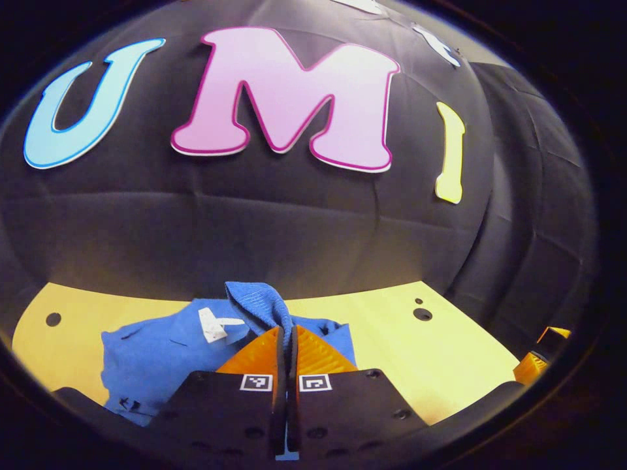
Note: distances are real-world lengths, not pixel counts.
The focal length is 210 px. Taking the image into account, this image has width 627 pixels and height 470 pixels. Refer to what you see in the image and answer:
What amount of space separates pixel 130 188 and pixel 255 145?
0.209 meters

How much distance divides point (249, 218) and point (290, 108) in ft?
0.670

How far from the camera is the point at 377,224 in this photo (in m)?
0.413

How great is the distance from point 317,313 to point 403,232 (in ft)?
0.919

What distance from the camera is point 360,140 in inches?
12.06

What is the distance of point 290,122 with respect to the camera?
26.4cm

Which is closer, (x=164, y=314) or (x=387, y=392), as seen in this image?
(x=387, y=392)

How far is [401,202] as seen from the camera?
0.404 m

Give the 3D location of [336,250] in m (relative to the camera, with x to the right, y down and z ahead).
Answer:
(0.046, 0.035, 0.411)

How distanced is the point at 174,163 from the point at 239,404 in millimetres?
319

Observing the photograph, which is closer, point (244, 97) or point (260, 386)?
point (260, 386)

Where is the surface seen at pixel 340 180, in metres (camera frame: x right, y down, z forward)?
(0.046, -0.104, 0.338)

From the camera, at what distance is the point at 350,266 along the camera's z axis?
44.5cm

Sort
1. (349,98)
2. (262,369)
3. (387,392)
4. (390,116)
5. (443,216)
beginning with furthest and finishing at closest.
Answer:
1. (443,216)
2. (390,116)
3. (349,98)
4. (262,369)
5. (387,392)

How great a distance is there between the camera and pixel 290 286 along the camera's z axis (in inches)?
16.58

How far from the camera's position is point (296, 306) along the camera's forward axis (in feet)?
1.379

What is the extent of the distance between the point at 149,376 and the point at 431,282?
786 millimetres

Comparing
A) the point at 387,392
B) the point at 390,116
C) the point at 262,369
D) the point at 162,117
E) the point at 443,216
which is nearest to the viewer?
the point at 387,392

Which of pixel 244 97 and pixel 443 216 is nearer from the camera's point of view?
pixel 244 97

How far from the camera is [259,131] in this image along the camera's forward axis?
0.259 meters

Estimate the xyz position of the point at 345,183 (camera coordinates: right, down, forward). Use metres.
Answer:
(0.055, -0.099, 0.343)

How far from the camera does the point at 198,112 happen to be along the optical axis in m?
0.213

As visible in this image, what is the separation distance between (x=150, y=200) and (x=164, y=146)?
9.8 cm
